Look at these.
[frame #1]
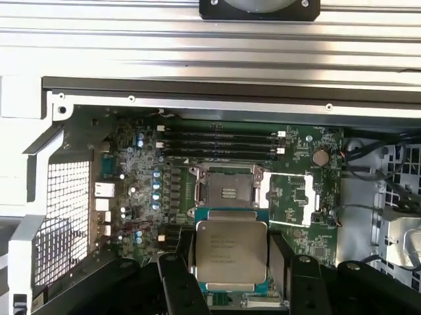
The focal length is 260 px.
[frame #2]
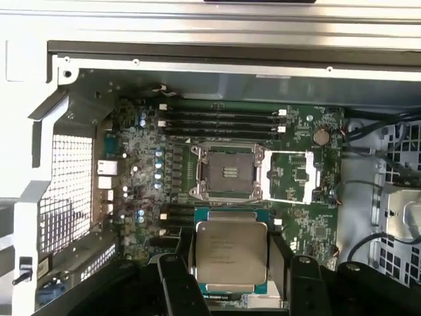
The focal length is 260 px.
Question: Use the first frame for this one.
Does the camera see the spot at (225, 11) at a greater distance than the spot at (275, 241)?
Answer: Yes.

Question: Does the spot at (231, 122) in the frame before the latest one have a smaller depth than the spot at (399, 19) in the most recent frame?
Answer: No.

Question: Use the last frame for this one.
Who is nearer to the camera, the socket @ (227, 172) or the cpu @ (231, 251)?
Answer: The cpu.

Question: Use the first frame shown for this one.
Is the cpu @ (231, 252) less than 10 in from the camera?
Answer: Yes.

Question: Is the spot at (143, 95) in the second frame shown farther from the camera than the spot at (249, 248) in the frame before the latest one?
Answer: Yes.

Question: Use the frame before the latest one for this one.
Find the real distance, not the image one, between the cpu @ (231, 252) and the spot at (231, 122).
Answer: Approx. 8.0 in.

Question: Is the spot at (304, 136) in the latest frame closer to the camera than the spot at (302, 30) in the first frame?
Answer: No.

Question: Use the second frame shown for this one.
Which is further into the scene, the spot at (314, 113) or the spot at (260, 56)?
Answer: The spot at (314, 113).

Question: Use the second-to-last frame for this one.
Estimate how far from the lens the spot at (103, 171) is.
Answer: Approx. 12.5 in.

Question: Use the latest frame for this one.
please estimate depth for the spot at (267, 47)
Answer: Approx. 7.3 in.

